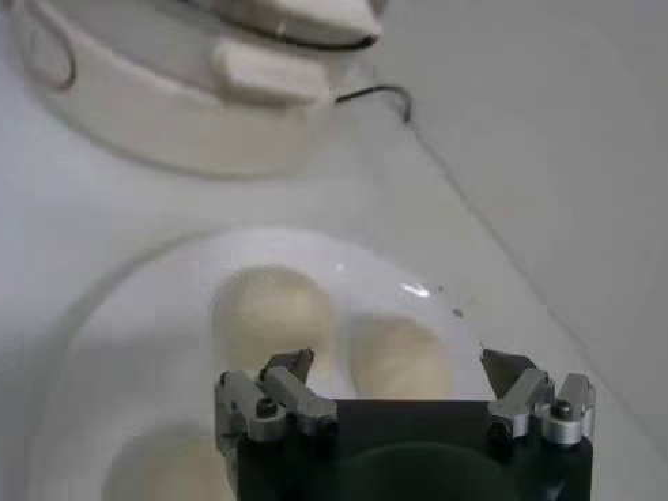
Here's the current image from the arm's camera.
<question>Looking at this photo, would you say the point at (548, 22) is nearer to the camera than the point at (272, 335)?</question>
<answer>no</answer>
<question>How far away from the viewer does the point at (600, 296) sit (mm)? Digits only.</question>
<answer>451</answer>
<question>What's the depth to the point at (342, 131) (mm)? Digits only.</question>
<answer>495</answer>
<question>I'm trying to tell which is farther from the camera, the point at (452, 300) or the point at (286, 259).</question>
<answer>point at (452, 300)</answer>
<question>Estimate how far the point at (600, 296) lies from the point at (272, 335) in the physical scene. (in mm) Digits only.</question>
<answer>354</answer>
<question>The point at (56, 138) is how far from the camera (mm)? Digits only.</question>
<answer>346</answer>
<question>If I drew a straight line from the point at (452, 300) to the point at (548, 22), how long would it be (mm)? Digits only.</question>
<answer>340</answer>
